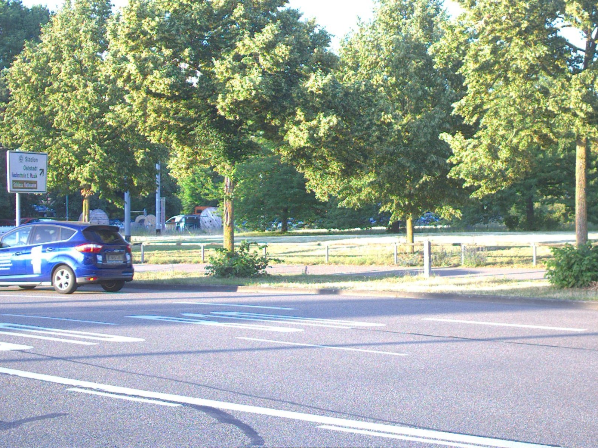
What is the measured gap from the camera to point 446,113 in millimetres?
36943

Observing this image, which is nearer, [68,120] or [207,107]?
[207,107]

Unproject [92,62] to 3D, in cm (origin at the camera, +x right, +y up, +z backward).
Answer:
(-723, 561, -4476)

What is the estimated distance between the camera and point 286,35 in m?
31.3

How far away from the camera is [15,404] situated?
418 inches

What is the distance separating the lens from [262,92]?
30357 mm

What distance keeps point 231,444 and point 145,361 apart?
17.3 ft

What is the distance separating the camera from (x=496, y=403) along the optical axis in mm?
10894

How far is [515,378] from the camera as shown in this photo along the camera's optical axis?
1278 cm

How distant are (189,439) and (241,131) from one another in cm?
2414

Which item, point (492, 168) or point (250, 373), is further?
point (492, 168)

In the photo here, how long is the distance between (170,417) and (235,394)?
136cm

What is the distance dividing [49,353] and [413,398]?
5328 millimetres

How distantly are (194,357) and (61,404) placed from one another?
389 centimetres

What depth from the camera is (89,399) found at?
10966mm

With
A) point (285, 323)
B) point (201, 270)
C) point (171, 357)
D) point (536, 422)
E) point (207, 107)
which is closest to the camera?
point (536, 422)

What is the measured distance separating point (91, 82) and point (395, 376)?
31.8 meters

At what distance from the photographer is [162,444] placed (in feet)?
28.7

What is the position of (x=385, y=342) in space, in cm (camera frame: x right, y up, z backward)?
(111, -153, -1649)

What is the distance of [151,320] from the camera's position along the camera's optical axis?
65.7ft

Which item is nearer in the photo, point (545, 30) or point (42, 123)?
point (545, 30)

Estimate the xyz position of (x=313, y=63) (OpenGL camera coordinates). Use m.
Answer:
(0.38, 4.09, -32.72)

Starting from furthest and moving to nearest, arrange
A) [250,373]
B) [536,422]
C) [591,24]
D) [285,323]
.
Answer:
[591,24] → [285,323] → [250,373] → [536,422]
